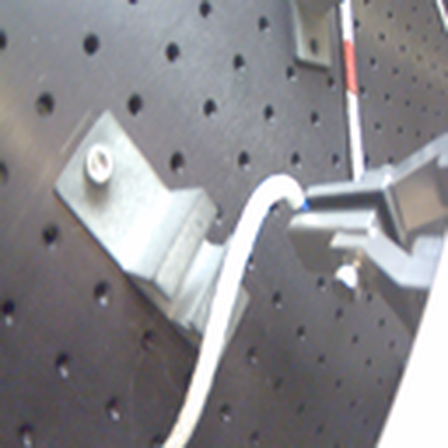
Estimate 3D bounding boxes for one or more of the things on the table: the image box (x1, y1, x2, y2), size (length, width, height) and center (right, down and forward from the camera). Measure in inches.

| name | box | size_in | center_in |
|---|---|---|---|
| silver metal bracket | [56, 112, 228, 343] | [2.8, 1.2, 1.1] | [-0.9, 0.1, 5.0] |

